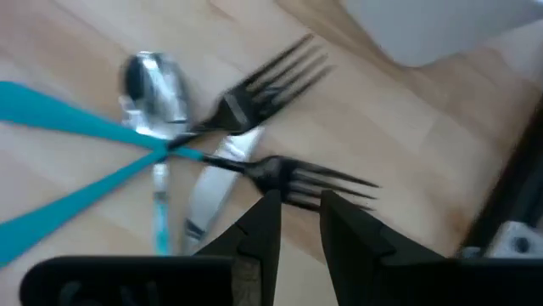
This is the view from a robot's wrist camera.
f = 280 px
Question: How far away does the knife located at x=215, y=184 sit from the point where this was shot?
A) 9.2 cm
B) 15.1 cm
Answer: B) 15.1 cm

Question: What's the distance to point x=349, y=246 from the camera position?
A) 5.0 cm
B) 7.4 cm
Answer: B) 7.4 cm

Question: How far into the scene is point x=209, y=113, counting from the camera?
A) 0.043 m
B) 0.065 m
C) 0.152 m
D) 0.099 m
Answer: C) 0.152 m

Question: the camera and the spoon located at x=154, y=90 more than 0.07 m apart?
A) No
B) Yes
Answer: B) Yes

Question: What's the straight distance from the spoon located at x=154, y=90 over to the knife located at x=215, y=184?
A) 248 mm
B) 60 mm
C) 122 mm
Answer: B) 60 mm

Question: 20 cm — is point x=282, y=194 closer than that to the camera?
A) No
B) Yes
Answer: B) Yes

